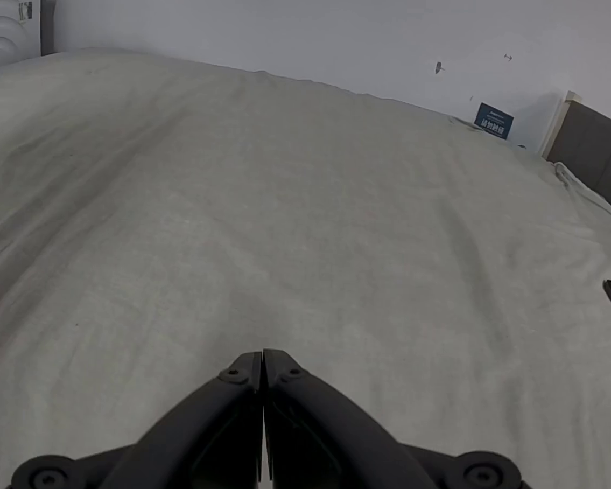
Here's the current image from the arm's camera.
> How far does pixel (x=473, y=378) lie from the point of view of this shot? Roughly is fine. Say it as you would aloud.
Twenty centimetres.
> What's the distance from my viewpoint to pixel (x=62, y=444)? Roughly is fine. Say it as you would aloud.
Ten centimetres.
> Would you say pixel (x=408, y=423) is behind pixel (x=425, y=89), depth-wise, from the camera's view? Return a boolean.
False
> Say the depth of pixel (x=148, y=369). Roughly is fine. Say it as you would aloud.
Fifteen centimetres.
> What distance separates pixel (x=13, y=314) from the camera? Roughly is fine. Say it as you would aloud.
Thirteen centimetres.
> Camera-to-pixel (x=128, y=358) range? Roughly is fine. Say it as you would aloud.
Fifteen centimetres.
